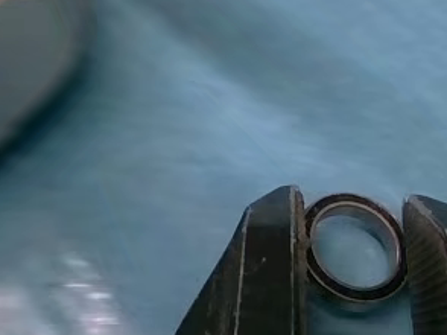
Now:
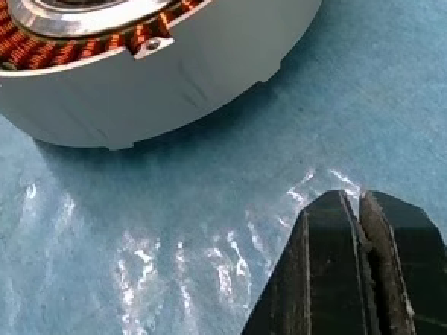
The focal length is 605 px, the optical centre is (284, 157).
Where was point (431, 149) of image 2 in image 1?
[178, 241]
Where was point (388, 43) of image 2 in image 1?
[148, 116]
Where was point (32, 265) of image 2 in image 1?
out of view
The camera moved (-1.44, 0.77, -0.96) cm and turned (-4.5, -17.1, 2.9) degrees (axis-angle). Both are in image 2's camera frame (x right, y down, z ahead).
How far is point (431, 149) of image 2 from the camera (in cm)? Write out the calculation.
In image 1: (178, 241)
Lens distortion: small
Corrected for the turn = (178, 241) rotated by (4.5, 17.1, -2.9) degrees = (363, 193)
Shift in x = 363 − 431 = -68 px
Pixels from centre = 363 − 284 = 79 px
Depth = (focal length × move right − pixels from centre × move ahead) ÷ shift = (605 × (-1.44) − 79 × (-0.96)) ÷ (-68) = (-871.2 − (-75.84)) ÷ (-68) = -795.36 ÷ (-68) = 11.7 cm
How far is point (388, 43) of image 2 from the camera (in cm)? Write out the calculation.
In image 1: (148, 116)
Lens distortion: small
Corrected for the turn = (148, 116) rotated by (4.5, 17.1, -2.9) degrees = (327, 71)
Shift in x = 327 − 388 = -61 px
Pixels from centre = 327 − 284 = 43 px
Depth = (focal length × move right − pixels from centre × move ahead) ÷ shift = (605 × (-1.44) − 43 × (-0.96)) ÷ (-61) = (-871.2 − (-41.28)) ÷ (-61) = -829.92 ÷ (-61) = 13.6 cm
